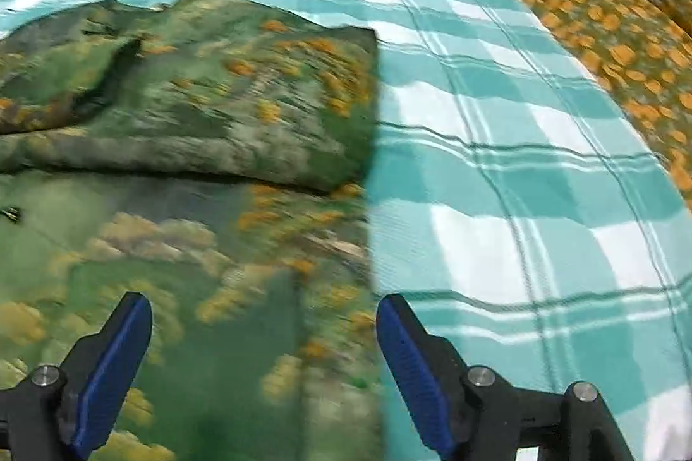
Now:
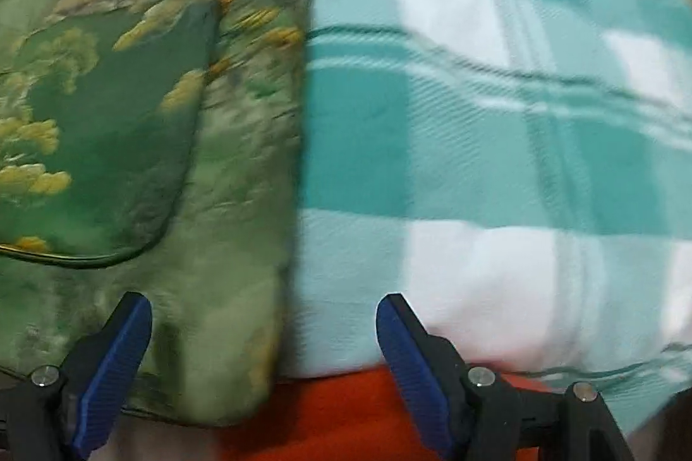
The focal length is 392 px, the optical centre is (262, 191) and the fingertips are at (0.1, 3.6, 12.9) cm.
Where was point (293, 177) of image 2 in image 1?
[382, 441]
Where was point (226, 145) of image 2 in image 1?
[336, 435]
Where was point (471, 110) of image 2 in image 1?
[501, 351]
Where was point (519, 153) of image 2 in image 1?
[537, 377]
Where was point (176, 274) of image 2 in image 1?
out of view
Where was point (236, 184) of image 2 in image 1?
out of view
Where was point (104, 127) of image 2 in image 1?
[203, 406]
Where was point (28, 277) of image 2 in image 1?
out of view
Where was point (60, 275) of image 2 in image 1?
out of view
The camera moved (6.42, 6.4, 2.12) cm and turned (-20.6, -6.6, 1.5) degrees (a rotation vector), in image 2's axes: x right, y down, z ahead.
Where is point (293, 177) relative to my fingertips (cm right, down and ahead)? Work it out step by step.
In image 1: (382, 441)
Lens distortion: too large to triangulate
Estimated depth ≈ 14.5 cm
Right of the camera = (x - centre x) · depth / focal length = (293 - 262) · 14.5 / 392 = 1.1 cm
Down from the camera = (y - centre y) · depth / focal length = (177 - 191) · 14.5 / 392 = -0.5 cm
Offset = (right, down, depth) - fingertips = (1.1, -0.5, 14.5) - (0.1, 3.6, 12.9) = (1.0, -4.1, 1.6) cm
Is that point where the fingertips would close? no
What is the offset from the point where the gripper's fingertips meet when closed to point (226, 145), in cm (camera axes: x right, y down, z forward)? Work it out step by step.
In image 1: (336, 435)
Lens distortion: large, but it mostly cancels out here
Corrected for the turn = (336, 435) rotated by (20.6, 6.6, -1.5) degrees = (375, 271)
Disparity in x = 375 - 226 = 149 px
Pixels from centre = 375 - 262 = 113 px
Depth = (focal length · move right - pixels from centre · move ahead) / disparity = (392 · 6.42 - 113 · 2.12) / 149 = (2516.64 - 239.56) / 149 = 2277.08 / 149 = 15.3 cm
Right of the camera = (x - centre x) · depth / focal length = (226 - 262) · 15.3 / 392 = -1.4 cm
Down from the camera = (y - centre y) · depth / focal length = (145 - 191) · 15.3 / 392 = -1.8 cm
Offset = (right, down, depth) - fingertips = (-1.4, -1.8, 15.3) - (0.1, 3.6, 12.9) = (-1.5, -5.4, 2.4) cm
Is that point where the fingertips would close? no
